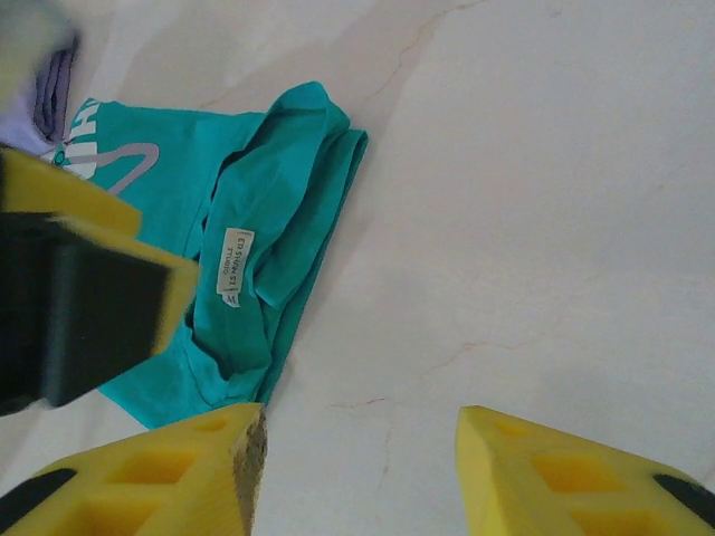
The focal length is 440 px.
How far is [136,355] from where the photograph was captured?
156 millimetres

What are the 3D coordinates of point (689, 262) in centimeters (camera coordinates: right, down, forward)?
(14.7, -0.2, 19.1)

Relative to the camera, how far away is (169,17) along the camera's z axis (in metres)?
0.410

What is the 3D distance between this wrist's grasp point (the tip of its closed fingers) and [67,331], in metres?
0.097

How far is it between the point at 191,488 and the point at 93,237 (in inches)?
4.21

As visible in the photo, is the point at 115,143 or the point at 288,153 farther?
the point at 115,143

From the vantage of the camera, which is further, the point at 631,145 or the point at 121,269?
the point at 631,145

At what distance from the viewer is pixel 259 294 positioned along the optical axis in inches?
10.05

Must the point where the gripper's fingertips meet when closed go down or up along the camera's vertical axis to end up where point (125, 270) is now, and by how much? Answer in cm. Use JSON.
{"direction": "up", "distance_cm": 3.3}

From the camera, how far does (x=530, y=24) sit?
0.824 ft

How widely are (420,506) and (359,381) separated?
6.8cm

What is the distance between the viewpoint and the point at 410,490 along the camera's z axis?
216 millimetres

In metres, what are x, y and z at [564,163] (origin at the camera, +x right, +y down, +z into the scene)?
(0.107, -0.054, 0.224)

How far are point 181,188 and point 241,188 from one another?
7.7cm

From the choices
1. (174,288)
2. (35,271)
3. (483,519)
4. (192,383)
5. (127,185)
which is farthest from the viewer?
(127,185)

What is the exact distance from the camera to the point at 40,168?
0.183 m

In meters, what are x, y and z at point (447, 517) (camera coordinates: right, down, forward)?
(0.043, 0.118, 0.206)

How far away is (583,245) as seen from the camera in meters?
0.210

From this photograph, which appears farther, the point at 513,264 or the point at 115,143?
the point at 115,143

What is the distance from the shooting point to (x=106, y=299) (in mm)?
136

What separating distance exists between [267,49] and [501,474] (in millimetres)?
352

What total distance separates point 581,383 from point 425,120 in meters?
0.168

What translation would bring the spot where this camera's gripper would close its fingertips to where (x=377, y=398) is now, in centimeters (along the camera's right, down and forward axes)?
(1.0, 3.6, 14.1)

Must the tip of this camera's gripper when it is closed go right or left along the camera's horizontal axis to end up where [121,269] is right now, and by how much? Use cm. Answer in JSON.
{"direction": "left", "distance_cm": 7.4}

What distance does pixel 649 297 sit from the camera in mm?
194

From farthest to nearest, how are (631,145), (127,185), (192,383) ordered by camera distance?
(127,185), (192,383), (631,145)

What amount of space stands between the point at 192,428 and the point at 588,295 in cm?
18.8
